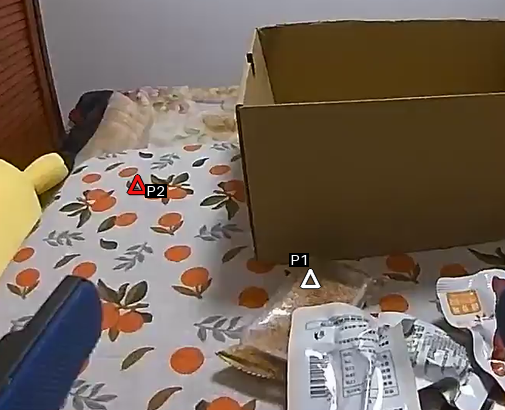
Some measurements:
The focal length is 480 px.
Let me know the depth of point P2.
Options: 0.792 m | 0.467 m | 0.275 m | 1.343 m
0.467 m
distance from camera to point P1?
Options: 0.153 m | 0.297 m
0.297 m
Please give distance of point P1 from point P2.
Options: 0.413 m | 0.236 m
0.236 m
